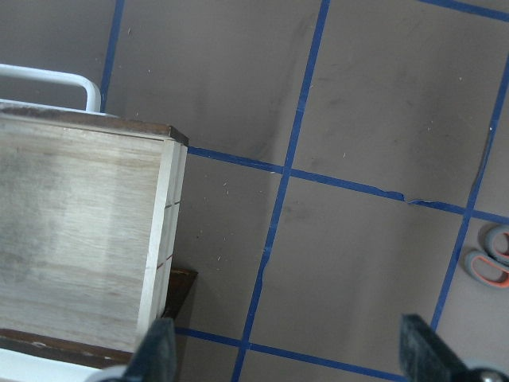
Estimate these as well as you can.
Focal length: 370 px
Q: Suppose a half-photo thumbnail must exclude the scissors at pixel [497, 260]. Which half, right or left, should it show?
A: Left
Q: Which gripper side, right or left, should face the handle at pixel [474, 256] for a sideways push, as the camera sees it?
A: Right
